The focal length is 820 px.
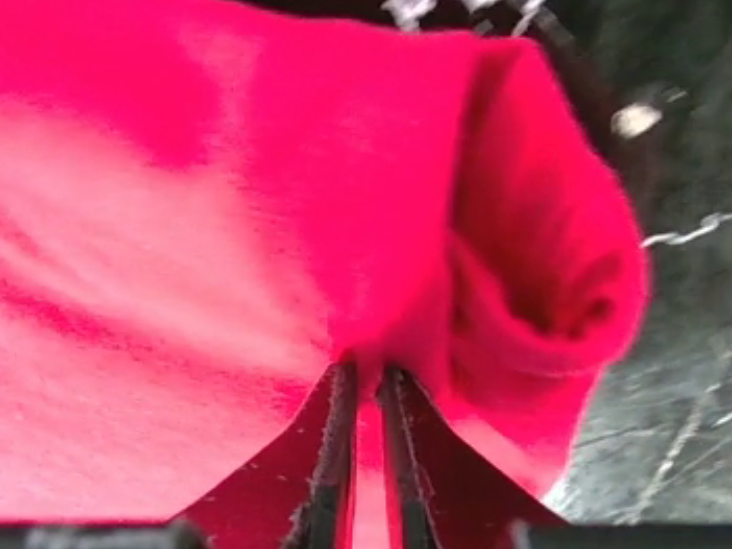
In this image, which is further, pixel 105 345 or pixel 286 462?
pixel 105 345

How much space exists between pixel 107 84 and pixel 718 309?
0.330 feet

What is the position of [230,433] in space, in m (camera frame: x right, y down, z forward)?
(-0.027, 0.031, 0.160)

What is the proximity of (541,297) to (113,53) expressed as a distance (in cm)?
7.5

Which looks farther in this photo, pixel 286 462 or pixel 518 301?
pixel 518 301

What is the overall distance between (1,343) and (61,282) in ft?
0.076

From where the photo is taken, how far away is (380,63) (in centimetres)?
11.6

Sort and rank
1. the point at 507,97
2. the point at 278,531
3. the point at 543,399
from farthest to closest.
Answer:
the point at 543,399
the point at 507,97
the point at 278,531

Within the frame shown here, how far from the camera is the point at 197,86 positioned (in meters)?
0.121

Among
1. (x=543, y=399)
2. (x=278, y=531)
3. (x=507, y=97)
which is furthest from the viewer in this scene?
(x=543, y=399)

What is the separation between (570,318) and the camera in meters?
0.127

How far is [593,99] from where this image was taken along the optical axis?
0.387ft

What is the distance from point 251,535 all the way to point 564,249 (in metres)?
0.070

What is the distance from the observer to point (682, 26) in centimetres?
10.9

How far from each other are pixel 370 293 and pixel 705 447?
66mm

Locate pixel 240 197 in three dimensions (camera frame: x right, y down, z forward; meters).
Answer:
(-0.019, -0.012, 0.126)

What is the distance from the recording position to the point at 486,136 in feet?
0.396

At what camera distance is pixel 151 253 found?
0.139m

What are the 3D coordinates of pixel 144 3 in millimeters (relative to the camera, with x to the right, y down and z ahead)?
(-33, -40, 122)

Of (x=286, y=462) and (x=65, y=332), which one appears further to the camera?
(x=65, y=332)

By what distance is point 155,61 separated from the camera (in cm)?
12.1

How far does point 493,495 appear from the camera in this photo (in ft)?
0.284

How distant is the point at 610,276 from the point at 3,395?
123 mm
